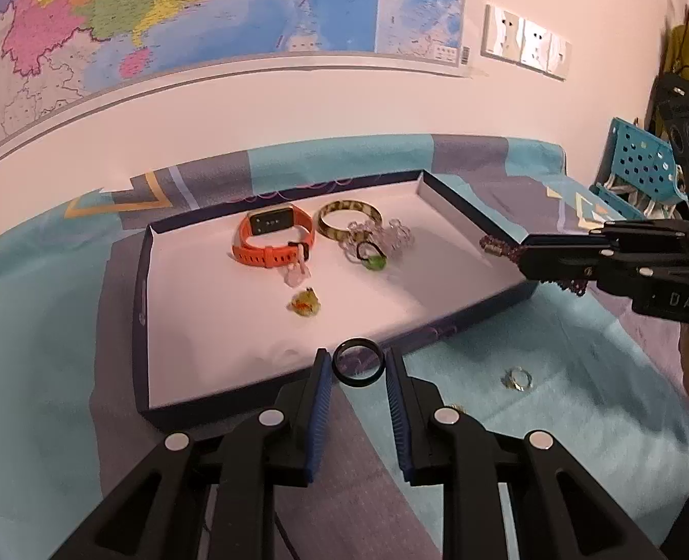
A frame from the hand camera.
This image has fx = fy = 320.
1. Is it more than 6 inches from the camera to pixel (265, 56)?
yes
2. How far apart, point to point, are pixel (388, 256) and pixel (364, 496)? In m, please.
I get 0.187 meters.
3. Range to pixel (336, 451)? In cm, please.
Somewhere near 15.1 centimeters.
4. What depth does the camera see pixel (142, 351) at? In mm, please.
Close to 158 millimeters.
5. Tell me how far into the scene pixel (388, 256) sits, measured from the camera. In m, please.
0.264 meters, roughly.
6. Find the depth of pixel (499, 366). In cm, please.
It's roughly 18.9 centimeters from the lens.
